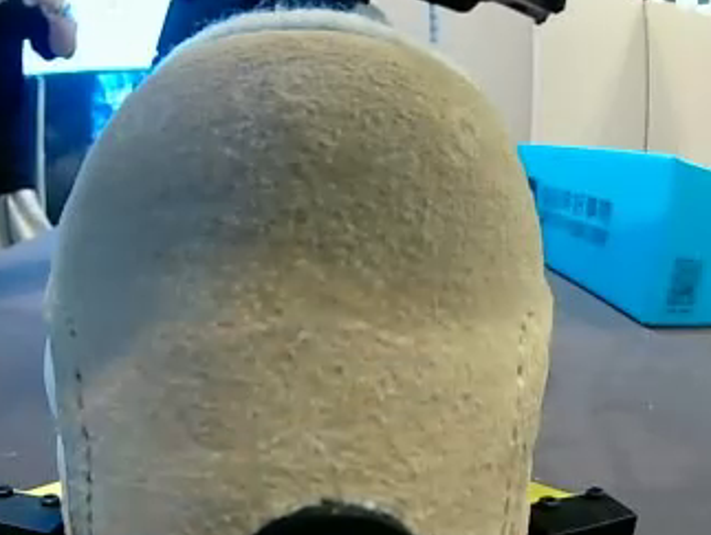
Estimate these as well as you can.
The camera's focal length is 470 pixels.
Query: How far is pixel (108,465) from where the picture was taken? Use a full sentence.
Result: From where the picture was taken, pixel (108,465) is about 4.8 centimetres away.
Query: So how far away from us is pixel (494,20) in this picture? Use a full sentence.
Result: Relative to the camera, pixel (494,20) sits at a depth of 161.6 centimetres.
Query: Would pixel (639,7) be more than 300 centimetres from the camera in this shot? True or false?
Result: false
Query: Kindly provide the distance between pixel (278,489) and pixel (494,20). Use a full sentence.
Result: The segment joining pixel (278,489) and pixel (494,20) has a length of 195.6 centimetres.
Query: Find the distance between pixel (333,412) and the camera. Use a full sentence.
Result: The camera sees pixel (333,412) at a depth of 5.0 centimetres.
